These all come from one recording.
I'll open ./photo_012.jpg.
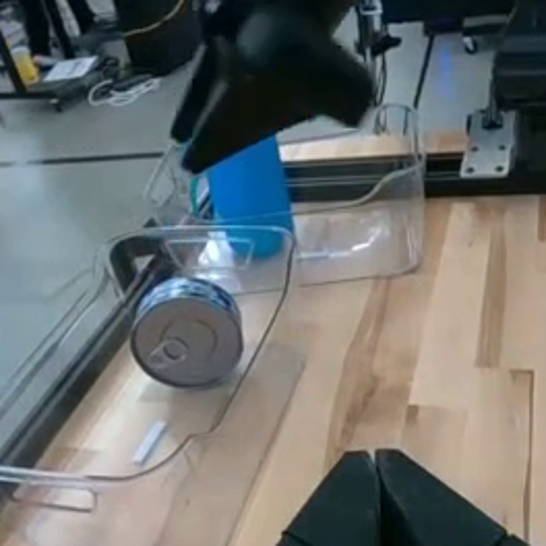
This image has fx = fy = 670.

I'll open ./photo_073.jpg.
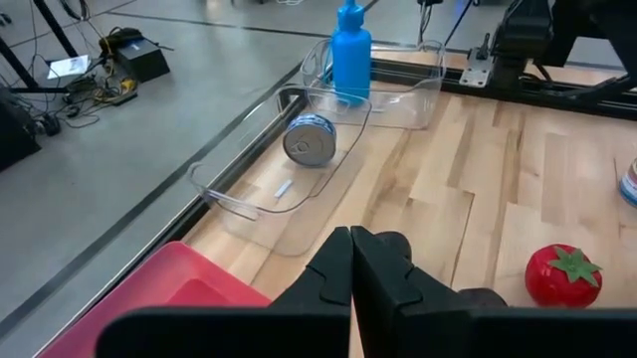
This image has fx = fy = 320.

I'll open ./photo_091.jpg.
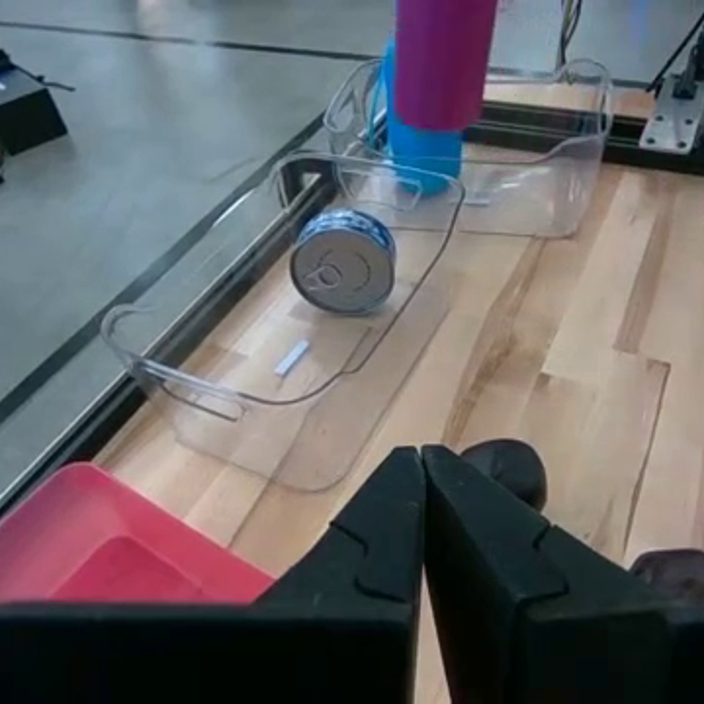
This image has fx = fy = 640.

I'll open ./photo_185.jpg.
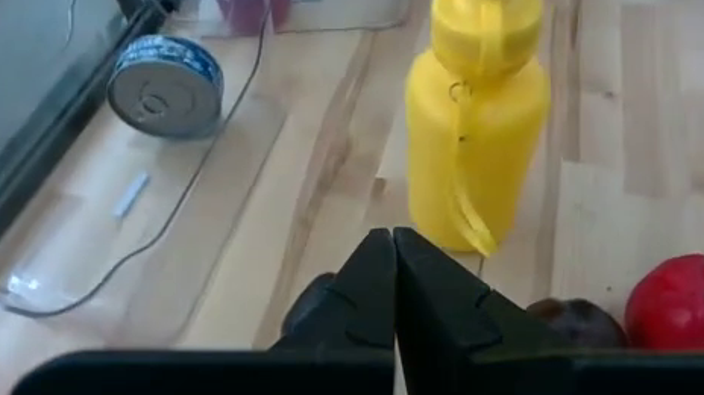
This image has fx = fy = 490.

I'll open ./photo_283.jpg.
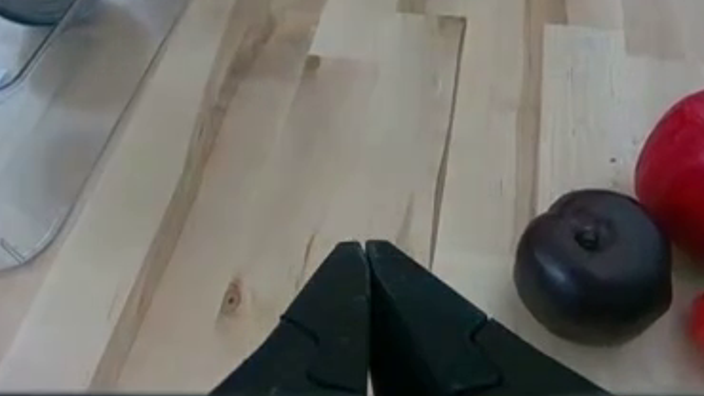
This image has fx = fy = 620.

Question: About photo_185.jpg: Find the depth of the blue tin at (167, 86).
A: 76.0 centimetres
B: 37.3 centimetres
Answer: B

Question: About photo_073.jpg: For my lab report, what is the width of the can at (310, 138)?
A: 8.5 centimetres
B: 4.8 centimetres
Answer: A

